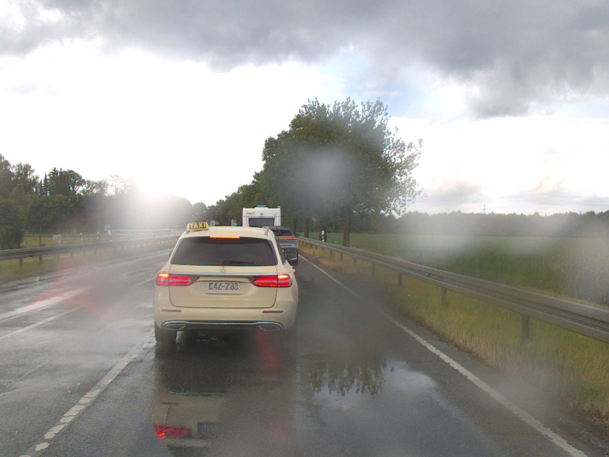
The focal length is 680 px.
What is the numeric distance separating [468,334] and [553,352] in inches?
64.0

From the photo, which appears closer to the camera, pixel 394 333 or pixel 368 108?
pixel 394 333

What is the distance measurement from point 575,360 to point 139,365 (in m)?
4.72

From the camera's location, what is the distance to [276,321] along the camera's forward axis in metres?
7.80

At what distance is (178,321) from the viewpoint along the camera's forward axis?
7.70 metres

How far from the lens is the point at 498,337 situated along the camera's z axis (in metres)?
8.80

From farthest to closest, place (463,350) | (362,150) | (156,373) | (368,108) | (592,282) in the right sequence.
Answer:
(368,108), (362,150), (592,282), (463,350), (156,373)

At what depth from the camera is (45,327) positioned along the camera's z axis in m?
10.0

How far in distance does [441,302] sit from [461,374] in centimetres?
565

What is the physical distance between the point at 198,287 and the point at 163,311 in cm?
47

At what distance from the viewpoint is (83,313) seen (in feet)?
38.5

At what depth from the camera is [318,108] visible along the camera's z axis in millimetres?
49420

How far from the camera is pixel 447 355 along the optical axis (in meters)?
8.09

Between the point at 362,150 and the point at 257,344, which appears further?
the point at 362,150

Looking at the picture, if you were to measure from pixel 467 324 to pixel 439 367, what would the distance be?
8.42 ft

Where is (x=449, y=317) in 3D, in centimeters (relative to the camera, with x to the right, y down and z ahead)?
(230, 135, 1084)

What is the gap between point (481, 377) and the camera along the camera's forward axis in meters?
6.93

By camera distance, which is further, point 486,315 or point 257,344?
point 486,315

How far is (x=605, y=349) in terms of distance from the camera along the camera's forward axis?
7917 millimetres

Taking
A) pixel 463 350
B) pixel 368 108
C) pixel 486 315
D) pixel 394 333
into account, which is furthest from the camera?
pixel 368 108

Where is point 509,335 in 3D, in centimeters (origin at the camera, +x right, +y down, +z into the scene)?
(265, 132, 882)

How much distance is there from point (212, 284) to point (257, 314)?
0.62 meters

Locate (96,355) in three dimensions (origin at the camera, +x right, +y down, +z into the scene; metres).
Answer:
(-2.46, 1.43, 7.93)
